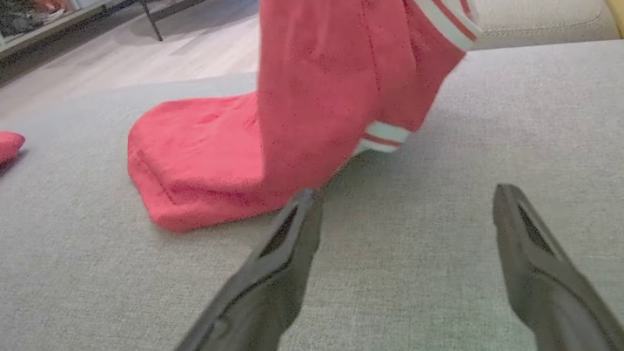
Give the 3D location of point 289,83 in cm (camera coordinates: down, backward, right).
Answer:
(-4.7, -22.6, -1.1)

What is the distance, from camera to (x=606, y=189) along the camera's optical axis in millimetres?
213

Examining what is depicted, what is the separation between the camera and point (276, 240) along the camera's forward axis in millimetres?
99

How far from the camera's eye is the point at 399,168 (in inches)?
10.91

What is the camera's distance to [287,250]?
91 millimetres

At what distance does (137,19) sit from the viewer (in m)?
2.844

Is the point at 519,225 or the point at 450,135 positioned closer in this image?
the point at 519,225

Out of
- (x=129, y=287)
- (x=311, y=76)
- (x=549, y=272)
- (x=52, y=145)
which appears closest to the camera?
(x=549, y=272)

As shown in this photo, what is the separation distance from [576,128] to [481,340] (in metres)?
0.166

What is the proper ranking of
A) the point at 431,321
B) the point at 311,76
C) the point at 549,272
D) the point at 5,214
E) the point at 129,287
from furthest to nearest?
the point at 5,214 > the point at 129,287 > the point at 311,76 > the point at 431,321 > the point at 549,272

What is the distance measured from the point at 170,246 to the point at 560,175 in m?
0.241

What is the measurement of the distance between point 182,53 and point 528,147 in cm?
196.5

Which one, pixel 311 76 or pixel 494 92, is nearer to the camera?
pixel 311 76

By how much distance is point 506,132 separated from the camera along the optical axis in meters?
0.275

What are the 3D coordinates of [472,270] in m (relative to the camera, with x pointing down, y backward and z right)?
(0.047, -0.203, 0.078)

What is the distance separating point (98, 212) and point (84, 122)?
0.212 metres

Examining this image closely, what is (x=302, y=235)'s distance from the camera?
0.097 m

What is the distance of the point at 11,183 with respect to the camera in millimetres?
425

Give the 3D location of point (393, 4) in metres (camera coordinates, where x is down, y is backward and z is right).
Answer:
(-0.085, -0.207, 0.040)

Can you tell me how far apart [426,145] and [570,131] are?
97 mm

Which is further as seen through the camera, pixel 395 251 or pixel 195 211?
pixel 195 211

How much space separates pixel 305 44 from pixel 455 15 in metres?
0.082

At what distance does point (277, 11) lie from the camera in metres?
0.230
